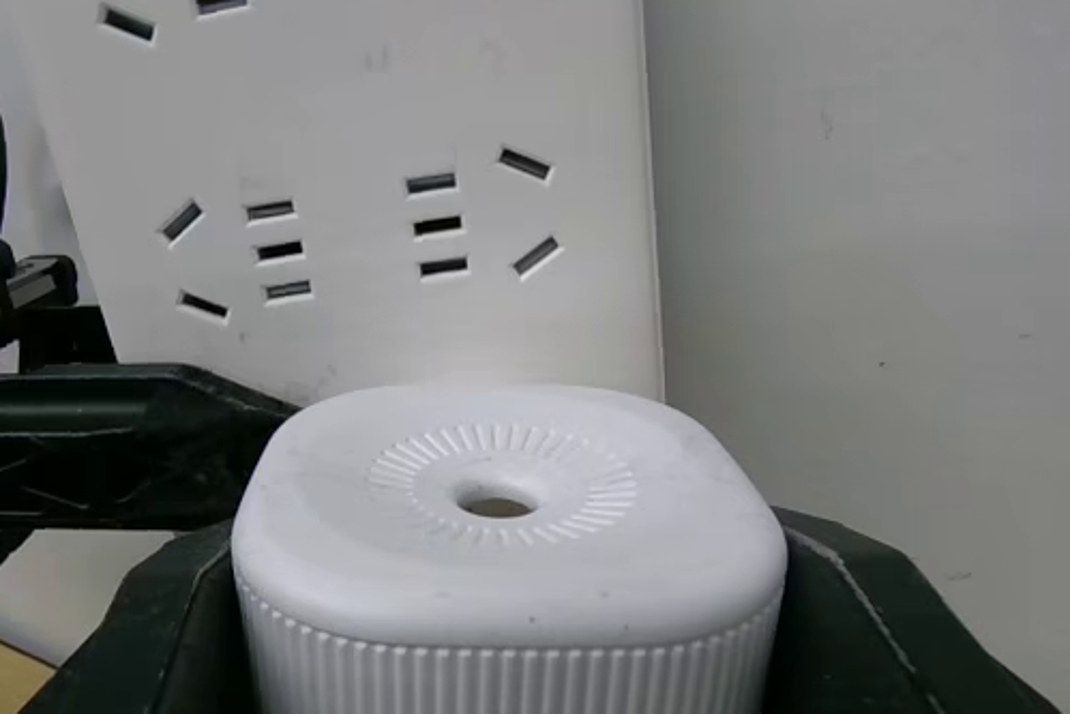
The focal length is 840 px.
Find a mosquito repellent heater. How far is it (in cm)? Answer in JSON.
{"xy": [511, 588], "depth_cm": 6.9}
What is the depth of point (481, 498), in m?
0.095
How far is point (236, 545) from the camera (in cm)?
8.0
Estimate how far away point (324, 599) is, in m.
0.070
